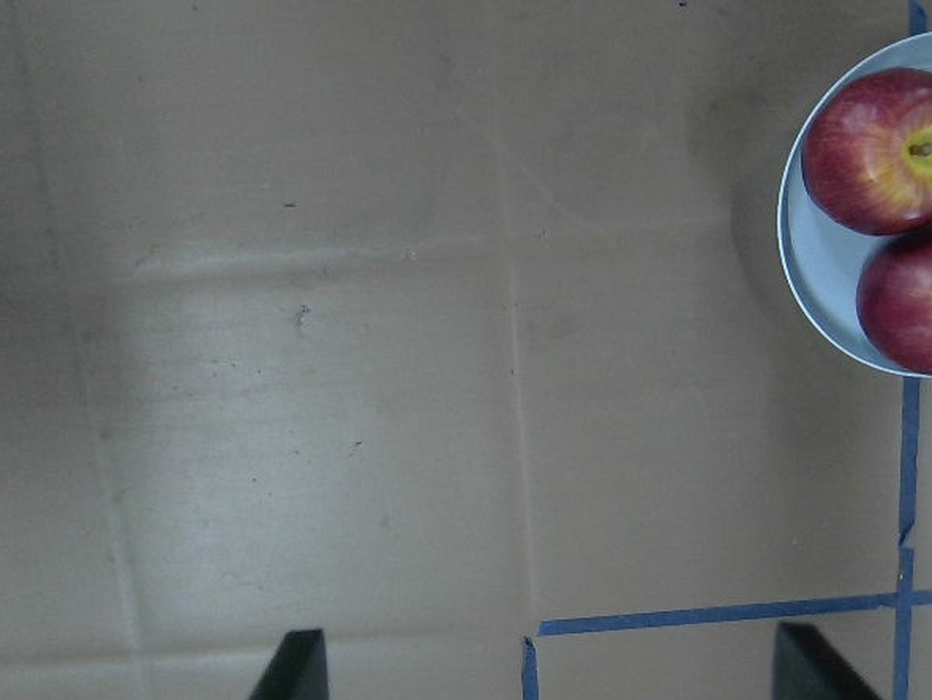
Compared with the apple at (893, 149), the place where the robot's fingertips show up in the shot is lower.
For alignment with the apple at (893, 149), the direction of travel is right.
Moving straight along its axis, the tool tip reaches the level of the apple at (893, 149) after 7.6 inches.
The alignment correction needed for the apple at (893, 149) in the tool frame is 6.7 inches right and 5.7 inches up.
